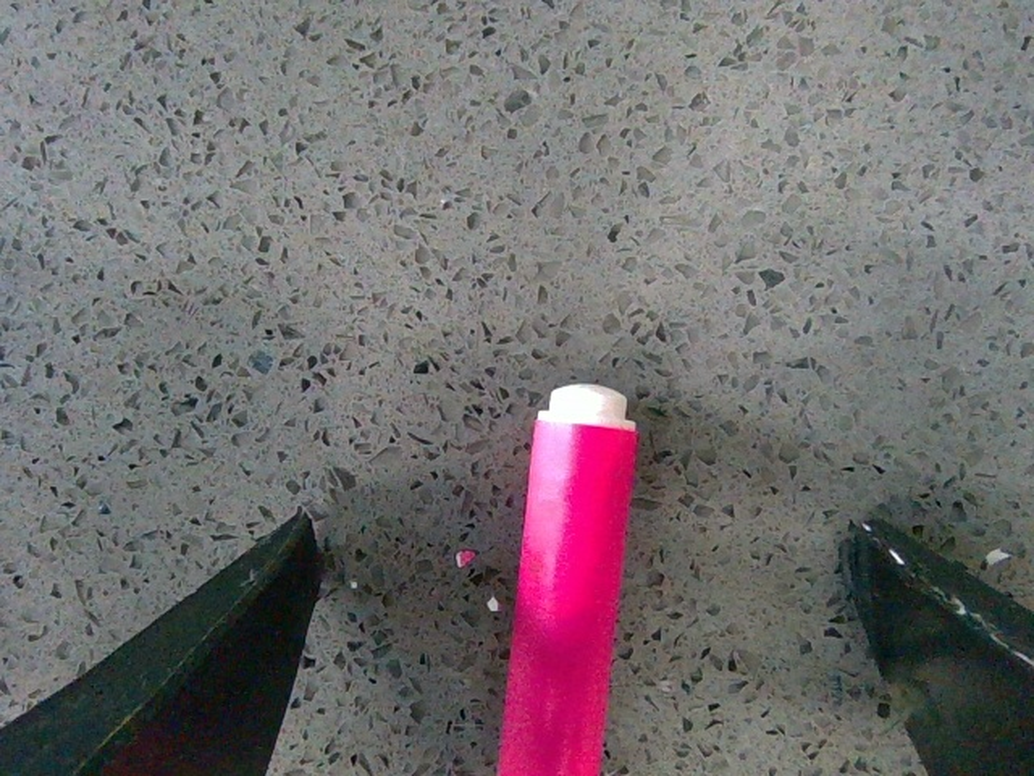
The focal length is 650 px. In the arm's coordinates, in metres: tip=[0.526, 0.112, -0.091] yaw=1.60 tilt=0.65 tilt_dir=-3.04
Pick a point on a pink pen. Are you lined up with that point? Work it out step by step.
Pink pen: pixel (569, 600)
Going straight down, the gripper lands at: (568, 540)
Error right in the picture: about 0.000 m
Error up in the picture: about -0.007 m
Picture right, in the arm's axes = (cos(yaw), sin(yaw)) = (cos(1.60), sin(1.60)) = (-0.029, 1.000)
Picture up, in the arm's axes = (-sin(yaw), cos(yaw)) = (-1.000, -0.029)
Move = error right * picture right + error up * picture up = 0.000 * (-0.029, 1.000) + (-0.007) * (-1.000, -0.029) = (0.007, 0.000) m
Target = tip + move = (0.526, 0.112) + (0.007, 0.000) = (0.533, 0.112) m
Distance to move = sqrt(0.007^2 + 0.000^2) = 0.007 m
Lined up (within 0.02 m)? 0.007 < 0.02, so yes
